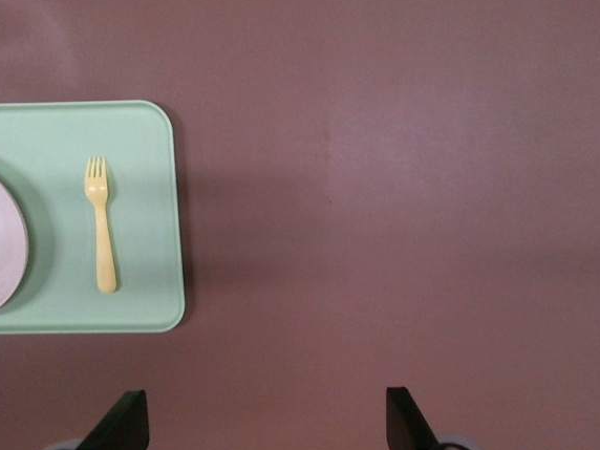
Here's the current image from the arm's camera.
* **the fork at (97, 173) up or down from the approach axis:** up
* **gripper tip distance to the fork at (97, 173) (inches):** 15.2
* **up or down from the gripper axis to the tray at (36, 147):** up
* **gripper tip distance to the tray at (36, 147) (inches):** 17.2
